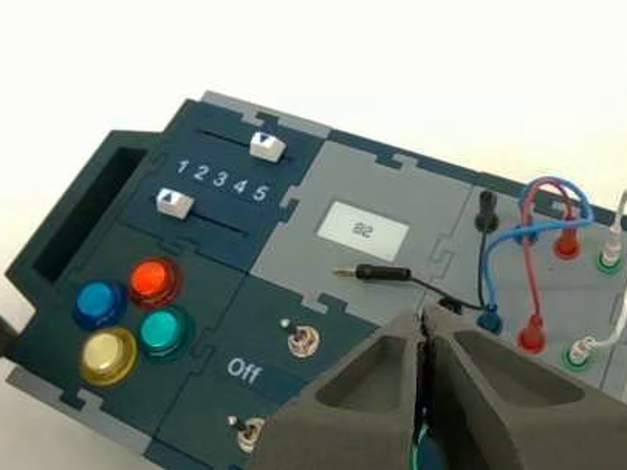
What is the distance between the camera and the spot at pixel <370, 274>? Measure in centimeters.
About 35.3 cm.
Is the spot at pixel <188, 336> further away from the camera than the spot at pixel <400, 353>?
yes
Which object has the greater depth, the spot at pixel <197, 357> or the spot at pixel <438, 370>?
I'd go with the spot at pixel <197, 357>.
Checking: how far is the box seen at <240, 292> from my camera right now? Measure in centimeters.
Depth: 37.4 cm.
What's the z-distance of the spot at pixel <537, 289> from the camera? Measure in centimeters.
Depth: 32.9 cm.
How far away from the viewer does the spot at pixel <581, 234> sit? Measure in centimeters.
The depth is 33.8 cm.
